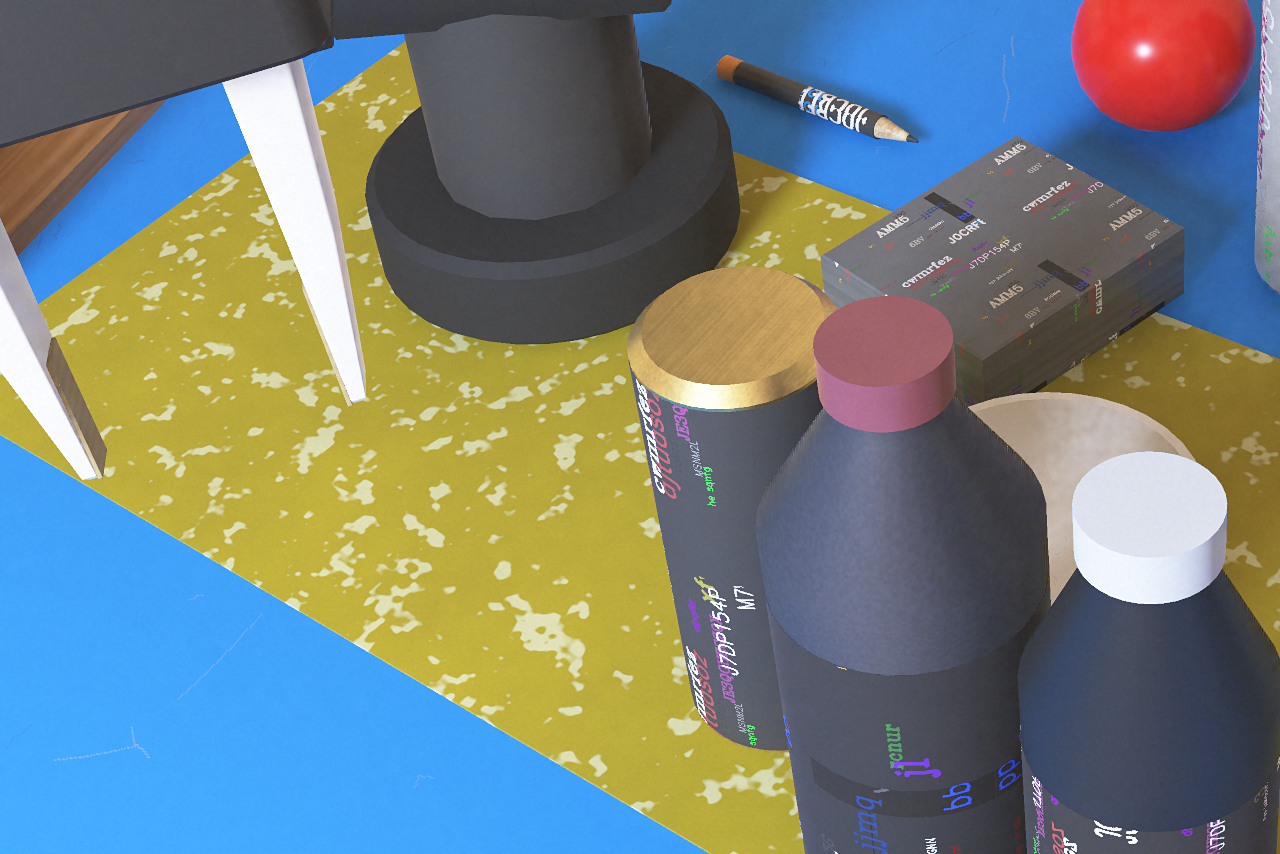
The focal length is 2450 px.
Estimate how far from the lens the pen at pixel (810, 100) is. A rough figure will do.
0.89 m

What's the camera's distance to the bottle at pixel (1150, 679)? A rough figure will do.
0.49 m

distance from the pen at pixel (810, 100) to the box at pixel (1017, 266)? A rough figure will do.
0.15 m

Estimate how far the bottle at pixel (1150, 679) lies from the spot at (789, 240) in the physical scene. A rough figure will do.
0.37 m

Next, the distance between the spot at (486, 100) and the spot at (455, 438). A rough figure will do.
0.11 m

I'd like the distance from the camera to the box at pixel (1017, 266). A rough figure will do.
0.77 m

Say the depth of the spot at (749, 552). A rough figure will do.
0.61 m

